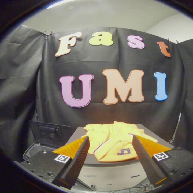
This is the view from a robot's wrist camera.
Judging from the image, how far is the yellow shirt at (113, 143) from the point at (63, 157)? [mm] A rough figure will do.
Taking depth into account, the yellow shirt at (113, 143) and the point at (63, 157) are 220 mm apart.
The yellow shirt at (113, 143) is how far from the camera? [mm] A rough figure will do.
The depth of the yellow shirt at (113, 143) is 237 mm.
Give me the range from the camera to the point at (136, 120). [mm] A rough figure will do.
Seen from the camera, the point at (136, 120) lies at a depth of 650 mm.
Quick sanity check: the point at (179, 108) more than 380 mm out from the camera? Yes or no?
Yes.
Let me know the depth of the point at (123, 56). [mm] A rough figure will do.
Relative to the camera, the point at (123, 56) sits at a depth of 627 mm.
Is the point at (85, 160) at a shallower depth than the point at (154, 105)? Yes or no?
Yes.
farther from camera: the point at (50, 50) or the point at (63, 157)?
Of the point at (50, 50) and the point at (63, 157), the camera is farther from the point at (50, 50).
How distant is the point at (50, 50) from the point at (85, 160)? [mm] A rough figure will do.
The 3D distance between the point at (85, 160) and the point at (50, 50) comes to 1010 mm.
